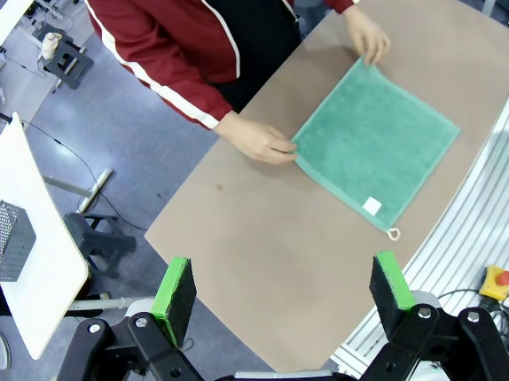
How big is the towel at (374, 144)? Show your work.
Actual span ~ 32.2 cm
Edge pixels: (321, 104), (424, 182)
Apparent span = sqrt((424 - 321)**2 + (182 - 104)**2) = 129 px
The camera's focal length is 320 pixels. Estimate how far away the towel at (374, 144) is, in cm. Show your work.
Distance from the camera = focal length * actual span / apparent span = 320 * 32.2 / 129 = 79.9 cm
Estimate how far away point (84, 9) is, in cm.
306.4
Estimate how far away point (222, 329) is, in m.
1.67
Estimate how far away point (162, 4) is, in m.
0.56
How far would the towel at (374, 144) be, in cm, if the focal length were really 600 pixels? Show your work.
Distance from the camera = focal length * actual span / apparent span = 600 * 32.2 / 129 = 149.8 cm
